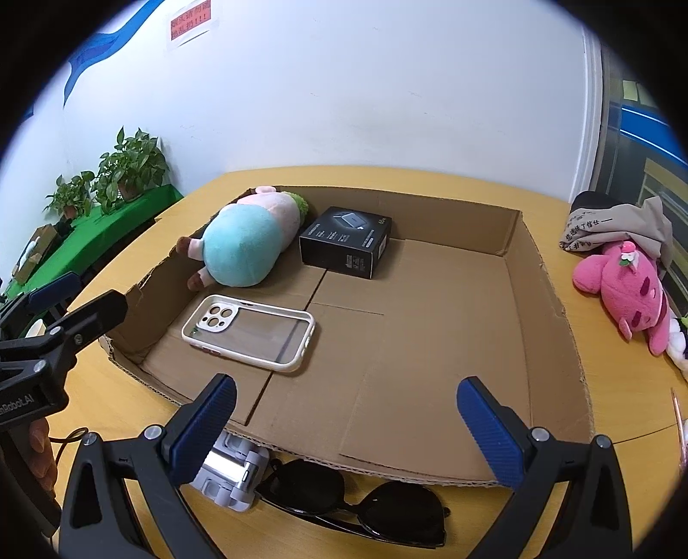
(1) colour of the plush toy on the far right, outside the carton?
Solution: mostly pink
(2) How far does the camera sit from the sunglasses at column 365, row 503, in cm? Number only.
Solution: 13.9
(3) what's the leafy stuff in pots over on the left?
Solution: Those are potted plants.
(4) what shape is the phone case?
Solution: It's a rectangle with rounded corners.
